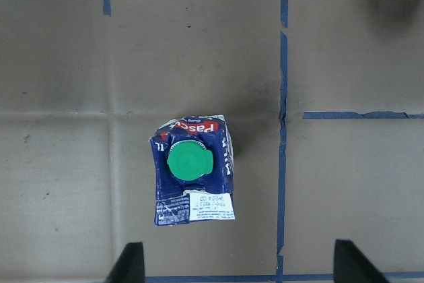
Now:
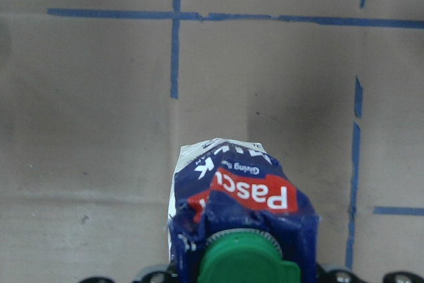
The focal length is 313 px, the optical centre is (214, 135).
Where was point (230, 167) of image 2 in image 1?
moved
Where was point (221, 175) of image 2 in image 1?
moved
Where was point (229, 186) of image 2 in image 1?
moved
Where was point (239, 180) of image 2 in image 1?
moved
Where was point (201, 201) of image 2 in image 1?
moved
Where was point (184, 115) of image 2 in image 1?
[117, 30]
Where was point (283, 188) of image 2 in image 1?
moved
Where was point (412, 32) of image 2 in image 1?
out of view
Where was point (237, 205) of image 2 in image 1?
moved
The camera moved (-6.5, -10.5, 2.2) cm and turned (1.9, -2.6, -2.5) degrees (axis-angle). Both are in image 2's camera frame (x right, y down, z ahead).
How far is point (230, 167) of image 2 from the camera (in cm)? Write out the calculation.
Same point in image 1: it moved, so can't triangulate
Depth ≈ 14.6 cm
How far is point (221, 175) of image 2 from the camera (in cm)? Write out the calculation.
Same point in image 1: it moved, so can't triangulate
Depth ≈ 13.9 cm
